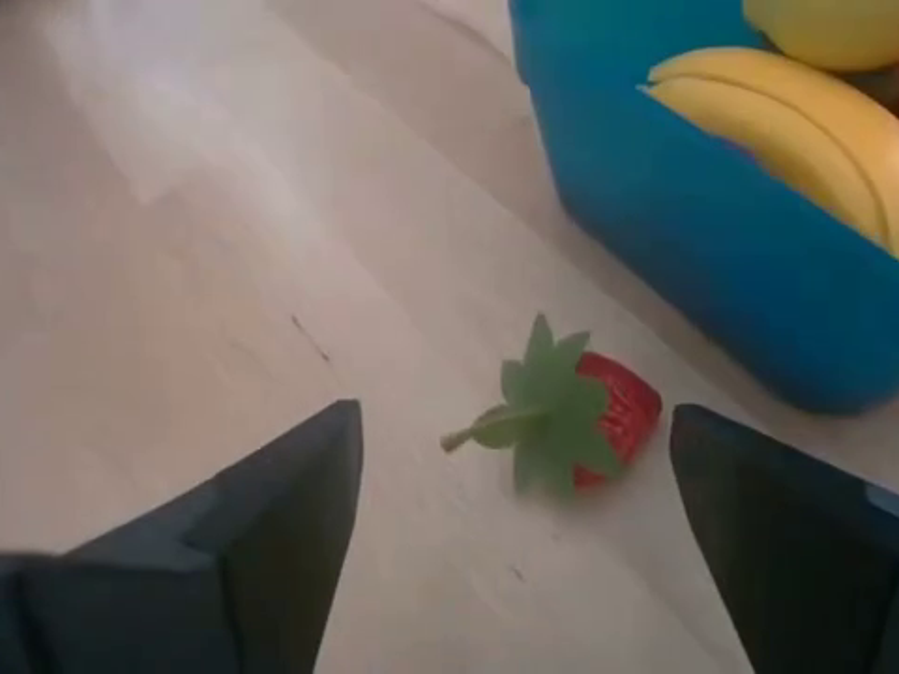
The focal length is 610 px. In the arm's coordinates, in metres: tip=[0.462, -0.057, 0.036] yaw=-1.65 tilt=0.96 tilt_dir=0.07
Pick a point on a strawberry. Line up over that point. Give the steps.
Strawberry: pixel (575, 422)
Spot straight below the gripper: (551, 518)
Error right in the image ≈ 0.008 m
Error up in the image ≈ 0.012 m
Image right, in the arm's axes = (cos(yaw), sin(yaw)) = (cos(-1.65), sin(-1.65)) = (-0.079, -0.997)
Image up, in the arm's axes = (-sin(yaw), cos(yaw)) = (0.997, -0.079)
Move = error right · image right + error up · image up = 0.008 · (-0.079, -0.997) + 0.012 · (0.997, -0.079) = (0.011, -0.009) m
Goal = tip + move = (0.462, -0.057) + (0.011, -0.009) = (0.473, -0.066) m
Distance to move = √(0.011² + (-0.009)²) = 0.014 m
Lined up before the move (within 0.02 m)? 0.014 < 0.02, so yes
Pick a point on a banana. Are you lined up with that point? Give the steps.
Banana: pixel (815, 115)
Spot straight below the gripper: (551, 518)
Error right in the image ≈ 0.075 m
Error up in the image ≈ 0.083 m
Image right, in the arm's axes = (cos(yaw), sin(yaw)) = (cos(-1.65), sin(-1.65)) = (-0.079, -0.997)
Image up, in the arm's axes = (-sin(yaw), cos(yaw)) = (0.997, -0.079)
Move = error right · image right + error up · image up = 0.075 · (-0.079, -0.997) + 0.083 · (0.997, -0.079) = (0.077, -0.081) m
Goal = tip + move = (0.462, -0.057) + (0.077, -0.081) = (0.539, -0.138) m
Distance to move = √(0.077² + (-0.081)²) = 0.112 m
Lined up (within 0.02 m)? 0.112 ≥ 0.02, so no
